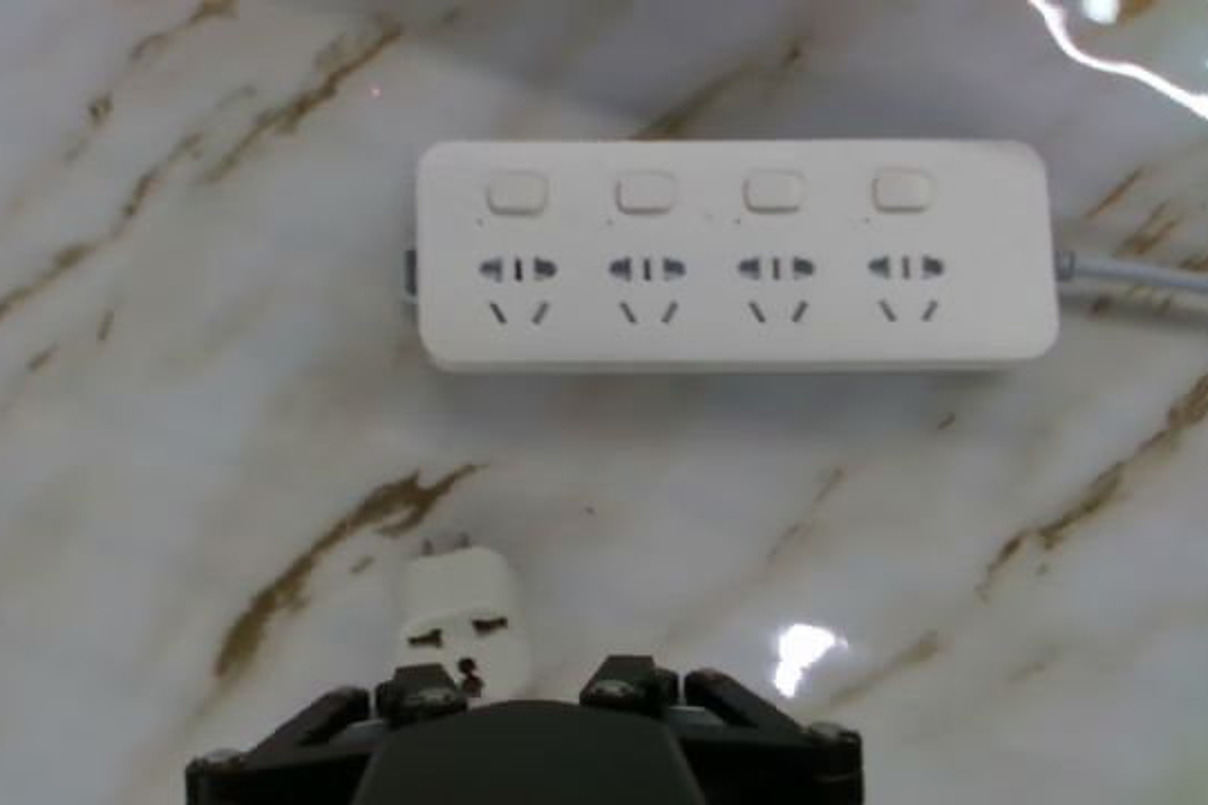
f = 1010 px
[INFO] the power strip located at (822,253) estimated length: 207 mm.
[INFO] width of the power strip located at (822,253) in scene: 74 mm.
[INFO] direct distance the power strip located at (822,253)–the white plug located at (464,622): 164 mm.
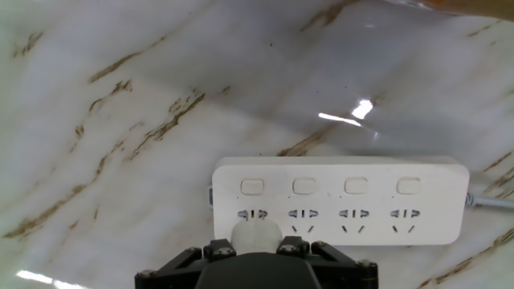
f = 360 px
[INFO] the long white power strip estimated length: 206 mm.
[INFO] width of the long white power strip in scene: 76 mm.
